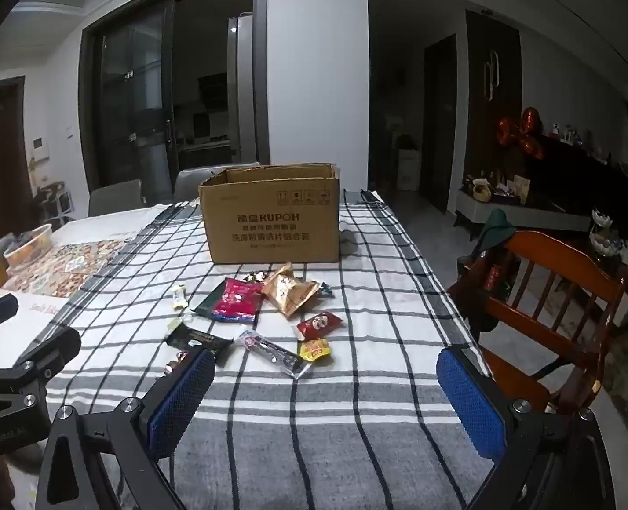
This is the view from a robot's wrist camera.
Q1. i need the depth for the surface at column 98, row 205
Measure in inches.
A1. 36.7

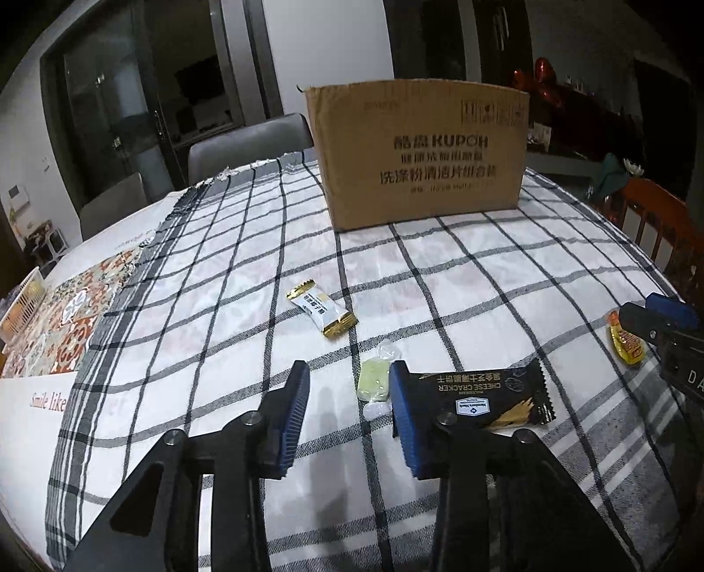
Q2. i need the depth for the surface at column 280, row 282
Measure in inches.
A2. 9.1

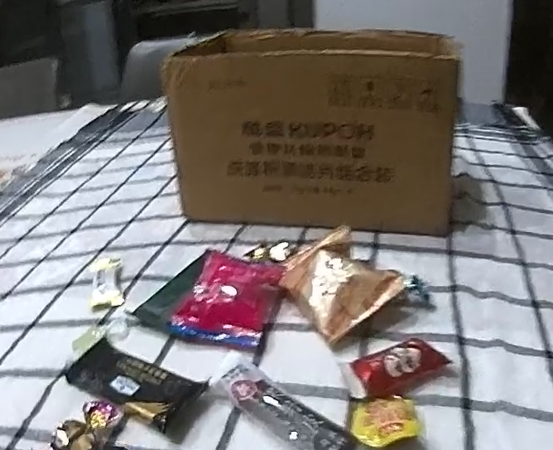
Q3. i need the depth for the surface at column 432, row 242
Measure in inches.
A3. 15.8

